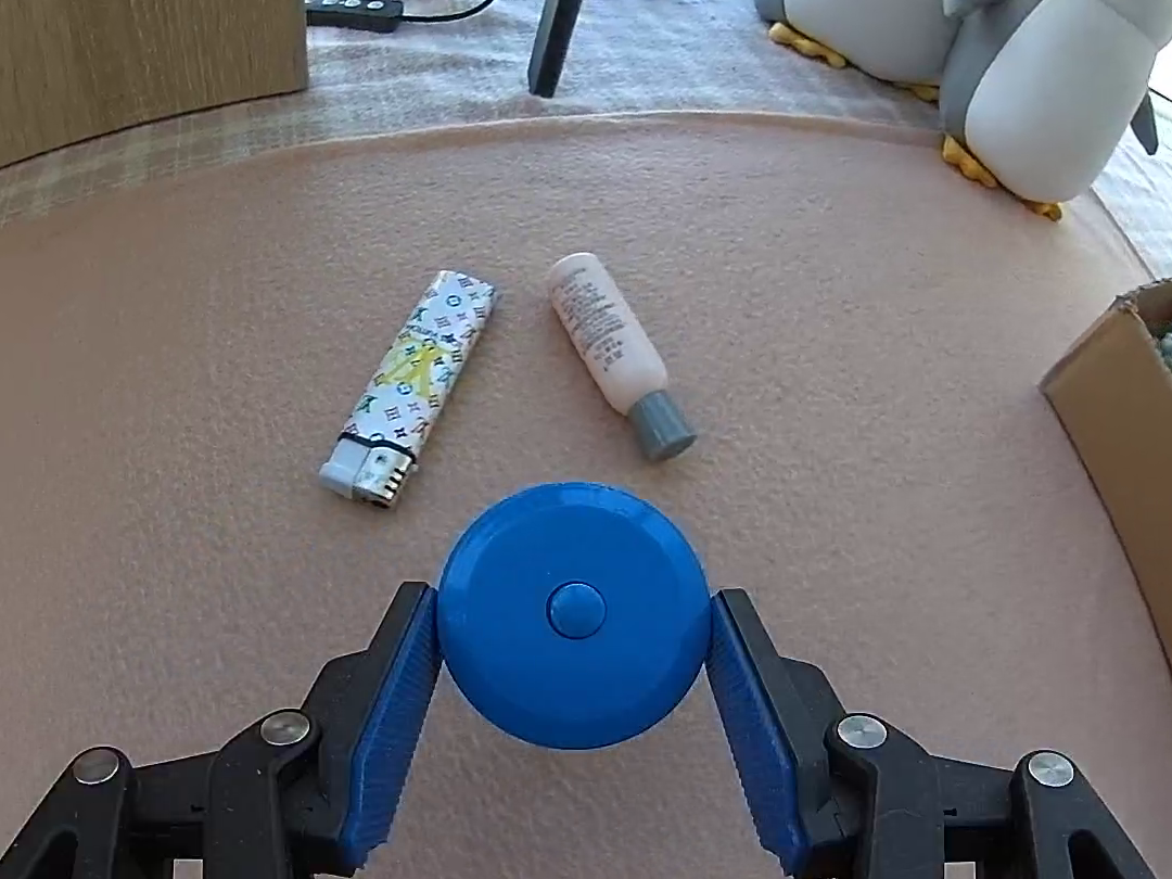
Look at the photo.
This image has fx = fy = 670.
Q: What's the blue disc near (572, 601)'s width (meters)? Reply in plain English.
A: Roughly 0.048 m.
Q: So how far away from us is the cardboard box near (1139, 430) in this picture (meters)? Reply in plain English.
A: Maybe 0.204 m.
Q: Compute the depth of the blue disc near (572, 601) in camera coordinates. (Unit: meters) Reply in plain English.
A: 0.113 m or so.
